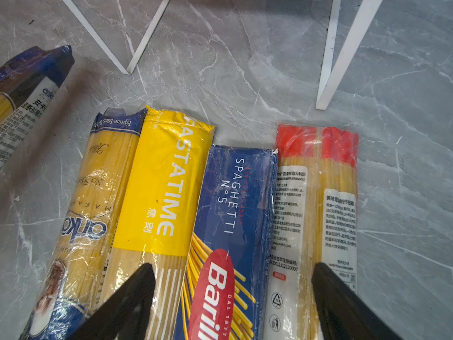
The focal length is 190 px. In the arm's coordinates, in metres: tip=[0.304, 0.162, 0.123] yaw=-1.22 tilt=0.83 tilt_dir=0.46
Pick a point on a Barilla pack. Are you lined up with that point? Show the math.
Barilla pack: at (229, 234)
Spot straight below the gripper: (243, 259)
Gap right in the image ≈ -0.012 m
Gap up in the image ≈ 0.018 m
Image right, in the arm's axes = (cos(yaw), sin(yaw)) = (cos(-1.22), sin(-1.22)) = (0.344, -0.939)
Image up, in the arm's axes = (-sin(yaw), cos(yaw)) = (0.939, 0.344)
Move = gap right × image right + gap up × image up = -0.012 × (0.344, -0.939) + 0.018 × (0.939, 0.344) = (0.013, 0.017) m
Target = tip + move = (0.304, 0.162) + (0.013, 0.017) = (0.317, 0.179) m
Distance to move = √(0.013² + 0.017²) = 0.021 m
Lined up (within 0.02 m)? 0.021 ≥ 0.02, so no
